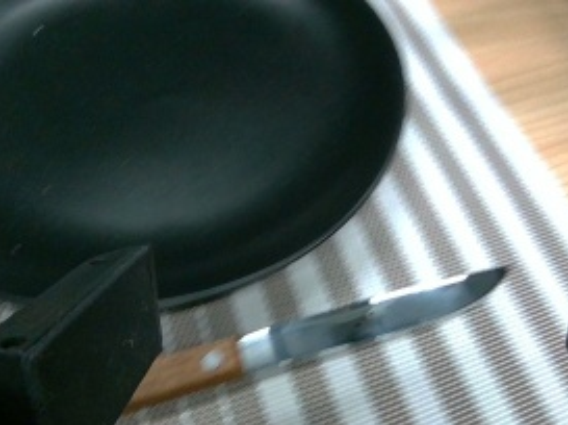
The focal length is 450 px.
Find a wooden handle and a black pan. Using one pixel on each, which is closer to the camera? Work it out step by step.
Wooden handle: at (200, 367), depth ~ 14.5 cm
Black pan: at (102, 126), depth ~ 19.2 cm
Comparison: 14.5 < 19.2
Answer: wooden handle
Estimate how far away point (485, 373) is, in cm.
16.0
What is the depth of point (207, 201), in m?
0.179
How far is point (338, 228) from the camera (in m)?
0.151
